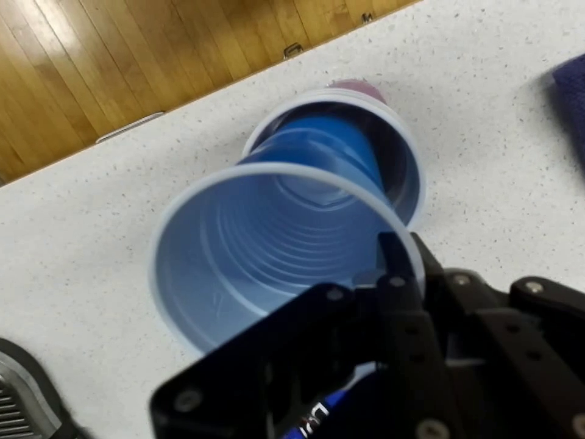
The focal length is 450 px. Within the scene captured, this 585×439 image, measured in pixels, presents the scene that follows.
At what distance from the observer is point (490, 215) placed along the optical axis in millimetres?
349

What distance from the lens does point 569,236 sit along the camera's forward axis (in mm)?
343

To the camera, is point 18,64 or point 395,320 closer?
point 395,320

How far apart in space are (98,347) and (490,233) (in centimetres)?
42.2

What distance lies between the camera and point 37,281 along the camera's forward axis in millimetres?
476

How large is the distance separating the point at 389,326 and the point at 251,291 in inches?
3.75

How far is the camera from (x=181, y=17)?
1198mm

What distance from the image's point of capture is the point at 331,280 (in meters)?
0.193

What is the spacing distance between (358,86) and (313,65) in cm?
4.9

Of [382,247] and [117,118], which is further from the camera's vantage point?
[117,118]

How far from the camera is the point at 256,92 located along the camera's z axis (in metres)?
0.343

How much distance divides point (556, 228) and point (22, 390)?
0.554 m

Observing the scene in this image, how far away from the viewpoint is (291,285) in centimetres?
19.3

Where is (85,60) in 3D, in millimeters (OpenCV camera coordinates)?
(-590, -457, 1321)

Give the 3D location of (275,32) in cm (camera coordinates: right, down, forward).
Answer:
(-4.2, -48.0, 115.3)

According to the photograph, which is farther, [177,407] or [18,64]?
[18,64]

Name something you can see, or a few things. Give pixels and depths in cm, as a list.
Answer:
- cup [293, 244]: 20.9 cm

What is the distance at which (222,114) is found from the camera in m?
0.356
